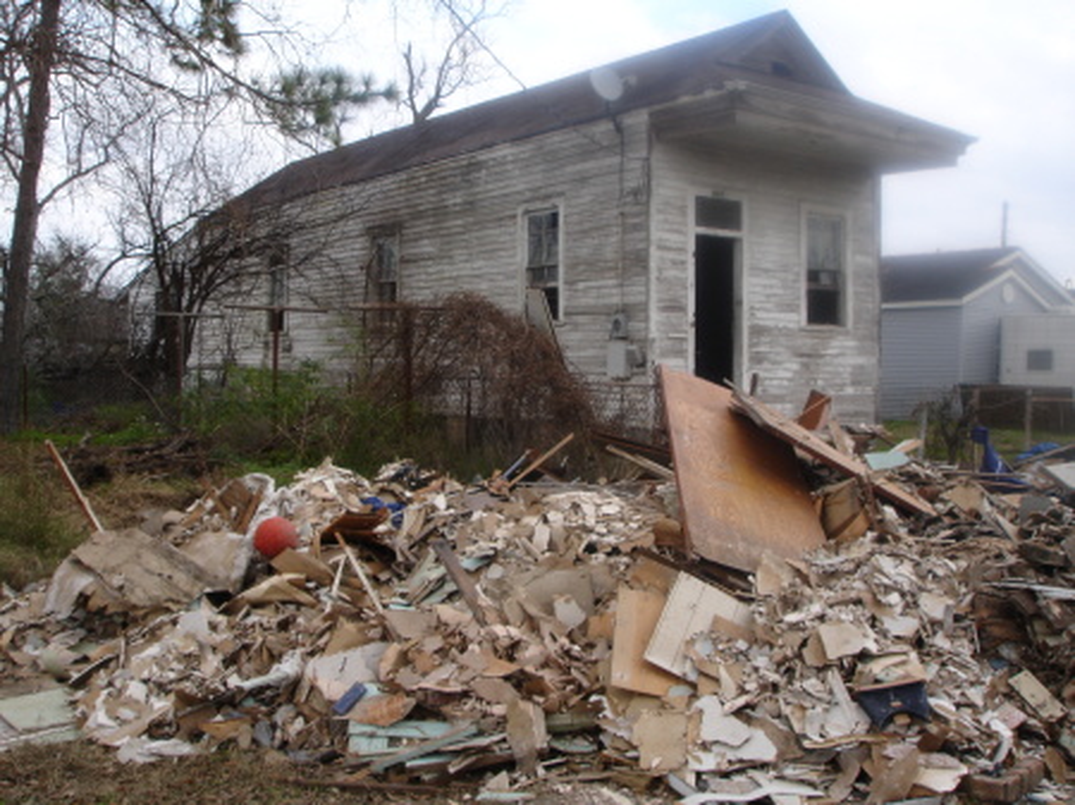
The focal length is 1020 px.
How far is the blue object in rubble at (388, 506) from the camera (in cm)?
752.7
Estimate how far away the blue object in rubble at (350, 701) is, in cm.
475.4
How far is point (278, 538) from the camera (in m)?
6.559
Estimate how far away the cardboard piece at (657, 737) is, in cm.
437.9
